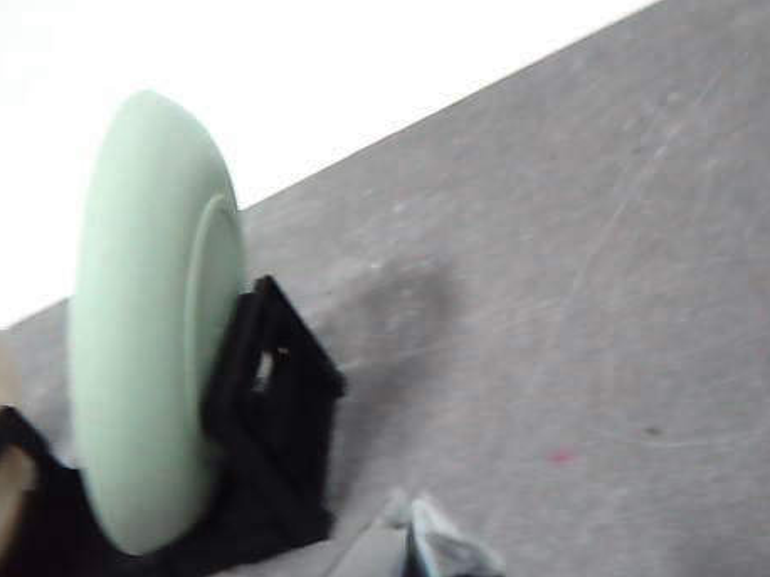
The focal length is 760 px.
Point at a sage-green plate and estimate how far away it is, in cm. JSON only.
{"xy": [160, 266], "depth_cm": 24.8}
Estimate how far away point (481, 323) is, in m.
0.409
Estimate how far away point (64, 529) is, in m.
0.429
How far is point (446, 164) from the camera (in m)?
0.618
